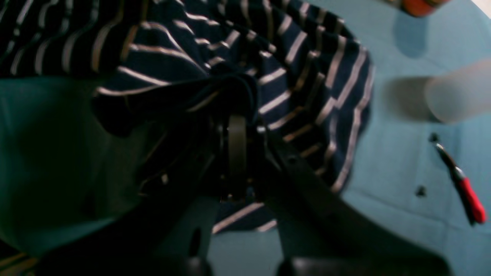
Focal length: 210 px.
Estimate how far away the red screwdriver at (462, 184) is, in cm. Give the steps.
True size ≈ 15.6 cm
Edges: (435, 134), (484, 222)
Apparent size = √((484 − 435)² + (222 − 134)²) = 101 px
Distance from the camera = focal length × true size / apparent size = 210 × 15.6 / 101 = 32.4 cm
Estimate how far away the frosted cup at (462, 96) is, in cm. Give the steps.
True size ≈ 7.1 cm
Edges: (455, 70), (469, 117)
Apparent size = √((469 − 455)² + (117 − 70)²) = 49 px
Distance from the camera = focal length × true size / apparent size = 210 × 7.1 / 49 = 30.4 cm
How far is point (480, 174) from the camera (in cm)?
33.3
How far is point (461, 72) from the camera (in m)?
0.30
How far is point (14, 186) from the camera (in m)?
0.20
